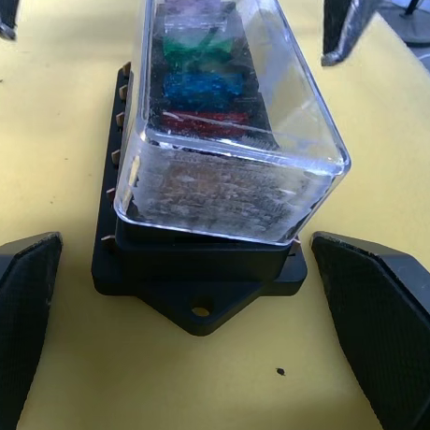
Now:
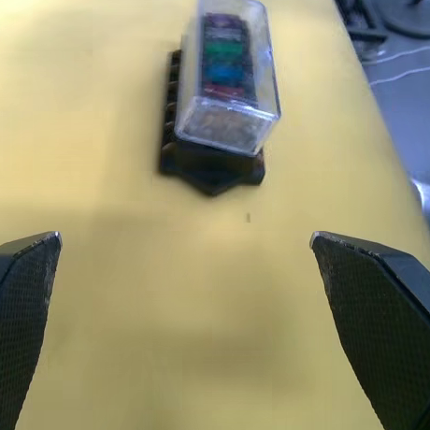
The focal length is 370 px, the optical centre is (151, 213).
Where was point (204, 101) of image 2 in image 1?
[163, 142]
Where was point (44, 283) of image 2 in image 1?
on the gripper
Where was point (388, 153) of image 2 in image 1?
out of view
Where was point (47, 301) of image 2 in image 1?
on the gripper
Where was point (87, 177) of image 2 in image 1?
out of view
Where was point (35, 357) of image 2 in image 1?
on the gripper
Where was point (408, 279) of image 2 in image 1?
on the gripper
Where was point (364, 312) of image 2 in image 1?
on the gripper
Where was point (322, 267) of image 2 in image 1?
on the gripper
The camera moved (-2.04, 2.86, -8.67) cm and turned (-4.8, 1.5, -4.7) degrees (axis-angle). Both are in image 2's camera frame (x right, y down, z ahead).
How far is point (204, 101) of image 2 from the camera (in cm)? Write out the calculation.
Match in image 1: (163, 142)
Lens distortion: small
Without the rotation = (163, 142) rotated by (4.8, -1.5, 4.7) degrees = (161, 110)
Shift in x = 161 - 204 = -43 px
Pixels from centre = 161 - 151 = 10 px
Depth = (focal length * move right - pixels from centre * move ahead) / shift = (370 * (-2.04) - 10 * (-8.67)) / (-43) = (-754.8 - (-86.7)) / (-43) = -668.1 / (-43) = 15.5 cm
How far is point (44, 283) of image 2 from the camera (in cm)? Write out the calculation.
Match in image 1: it moves with the camera, so can't triangulate
Depth: about 8.8 cm
